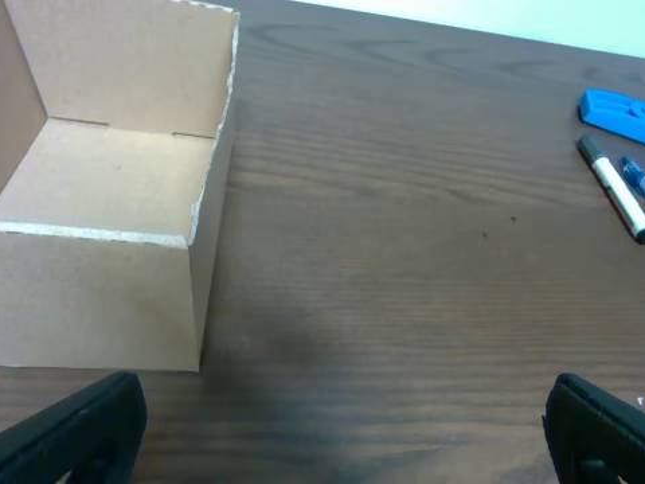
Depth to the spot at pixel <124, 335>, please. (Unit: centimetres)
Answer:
18.8 cm
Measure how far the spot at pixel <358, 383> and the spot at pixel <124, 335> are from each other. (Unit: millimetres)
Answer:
118 mm
